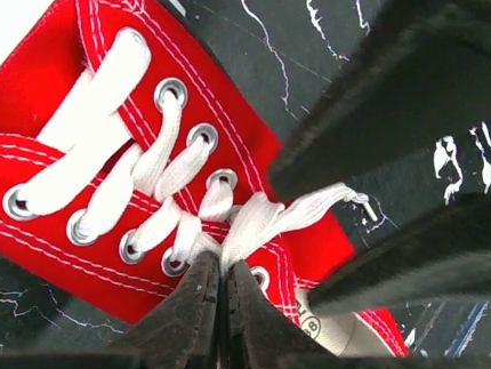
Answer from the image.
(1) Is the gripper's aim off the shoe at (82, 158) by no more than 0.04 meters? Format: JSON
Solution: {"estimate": false}
